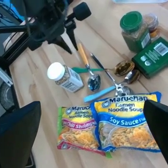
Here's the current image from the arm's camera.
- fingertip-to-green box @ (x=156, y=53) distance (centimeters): 27.8
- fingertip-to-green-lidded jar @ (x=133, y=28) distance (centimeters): 24.0
